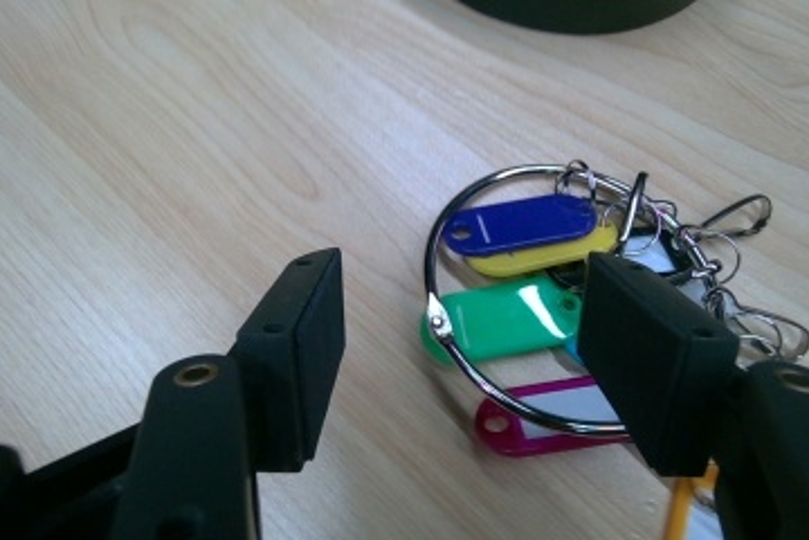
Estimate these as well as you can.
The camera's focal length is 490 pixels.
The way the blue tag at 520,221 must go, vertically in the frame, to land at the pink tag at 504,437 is down.
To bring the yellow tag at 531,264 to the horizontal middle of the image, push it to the left.
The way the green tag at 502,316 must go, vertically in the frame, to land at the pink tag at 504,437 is down.
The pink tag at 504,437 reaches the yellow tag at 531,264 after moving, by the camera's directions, 1.0 cm to the right, 4.6 cm up and 1.4 cm forward.
